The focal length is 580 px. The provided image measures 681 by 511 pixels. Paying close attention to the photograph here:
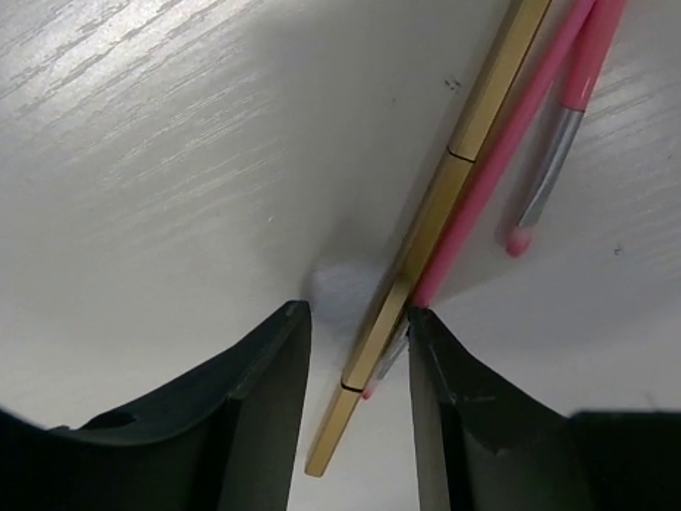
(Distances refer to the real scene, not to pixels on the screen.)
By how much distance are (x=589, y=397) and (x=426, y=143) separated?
0.320 feet

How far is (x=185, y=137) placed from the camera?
0.131 meters

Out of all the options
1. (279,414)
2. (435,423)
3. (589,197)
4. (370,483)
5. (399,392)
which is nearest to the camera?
(435,423)

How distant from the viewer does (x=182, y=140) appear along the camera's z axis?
0.131 metres

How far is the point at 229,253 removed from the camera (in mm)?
146

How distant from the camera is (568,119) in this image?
0.124 metres

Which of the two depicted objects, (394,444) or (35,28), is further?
(394,444)

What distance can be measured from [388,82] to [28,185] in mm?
87

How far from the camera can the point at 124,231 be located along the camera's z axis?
14.4 centimetres

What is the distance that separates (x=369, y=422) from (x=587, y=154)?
3.96 inches

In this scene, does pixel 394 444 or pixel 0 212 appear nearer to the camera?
pixel 0 212

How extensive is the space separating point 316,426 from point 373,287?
0.055 m

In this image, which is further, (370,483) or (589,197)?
(370,483)

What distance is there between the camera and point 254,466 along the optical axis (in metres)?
0.093

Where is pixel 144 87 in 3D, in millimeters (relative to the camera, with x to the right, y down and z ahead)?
(-41, -36, 125)

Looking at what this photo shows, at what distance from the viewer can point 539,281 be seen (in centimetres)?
14.8

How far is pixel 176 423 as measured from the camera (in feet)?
0.244

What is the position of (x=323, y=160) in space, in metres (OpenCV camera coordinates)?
(-0.004, -0.022, 0.132)

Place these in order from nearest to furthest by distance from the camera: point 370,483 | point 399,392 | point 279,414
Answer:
point 279,414 < point 399,392 < point 370,483

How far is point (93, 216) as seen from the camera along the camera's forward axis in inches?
5.60

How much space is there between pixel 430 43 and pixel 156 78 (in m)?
0.058

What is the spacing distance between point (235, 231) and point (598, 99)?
0.292 ft

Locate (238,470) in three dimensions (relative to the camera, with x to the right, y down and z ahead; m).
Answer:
(-0.014, 0.030, 0.082)
